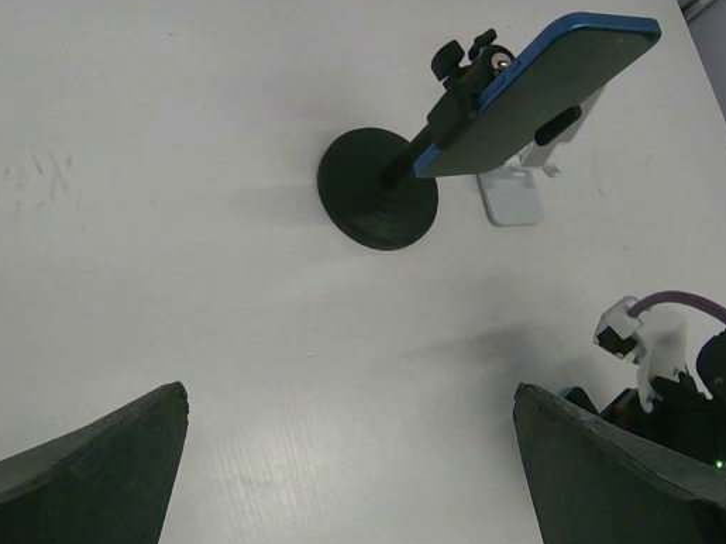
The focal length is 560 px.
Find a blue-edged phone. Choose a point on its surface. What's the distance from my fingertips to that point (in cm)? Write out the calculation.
Where the fingertips would meet: pixel (349, 396), depth ≈ 14.9 cm
Blue-edged phone: pixel (582, 50), depth ≈ 26.0 cm
Ahead = object depth − fingertip depth = 26.0 − 14.9 = 11.1 cm
Right of the fingertips ≈ 10.9 cm
Down from the fingertips ≈ -15.1 cm
Total distance = √(ahead² + right² + down²) = √(11.1² + 10.9² + (-15.1)²) = 21.7 cm
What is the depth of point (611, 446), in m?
0.098
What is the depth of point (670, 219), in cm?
64.6
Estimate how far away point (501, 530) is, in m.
0.458
